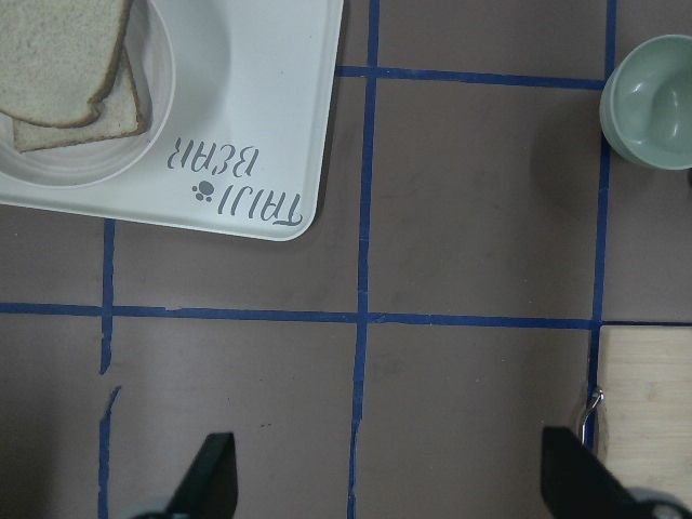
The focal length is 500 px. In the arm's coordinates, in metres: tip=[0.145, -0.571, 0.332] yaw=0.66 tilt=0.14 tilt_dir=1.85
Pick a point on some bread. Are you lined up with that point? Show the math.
Bread: at (61, 45)
Where the gripper would land: (344, 326)
Gap right in the image ≈ -0.233 m
Gap up in the image ≈ 0.246 m
Image right, in the arm's axes = (cos(yaw), sin(yaw)) = (cos(0.66), sin(0.66)) = (0.790, 0.613)
Image up, in the arm's axes = (-sin(yaw), cos(yaw)) = (-0.613, 0.790)
Move = gap right × image right + gap up × image up = -0.233 × (0.790, 0.613) + 0.246 × (-0.613, 0.790) = (-0.335, 0.052) m
Goal = tip + move = (0.145, -0.571) + (-0.335, 0.052) = (-0.190, -0.519) m
Distance to move = √((-0.335)² + 0.052²) = 0.339 m
Lined up (within 0.02 m)? 0.339 ≥ 0.02, so no
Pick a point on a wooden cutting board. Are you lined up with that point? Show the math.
Wooden cutting board: at (644, 361)
Where the gripper would land: (344, 326)
Gap right in the image ≈ 0.290 m
Gap up in the image ≈ -0.040 m
Image right, in the arm's axes = (cos(yaw), sin(yaw)) = (cos(0.66), sin(0.66)) = (0.790, 0.613)
Image up, in the arm's axes = (-sin(yaw), cos(yaw)) = (-0.613, 0.790)
Move = gap right × image right + gap up × image up = 0.290 × (0.790, 0.613) + (-0.040) × (-0.613, 0.790) = (0.254, 0.146) m
Goal = tip + move = (0.145, -0.571) + (0.254, 0.146) = (0.399, -0.425) m
Distance to move = √(0.254² + 0.146²) = 0.293 m
Lined up (within 0.02 m)? 0.293 ≥ 0.02, so no
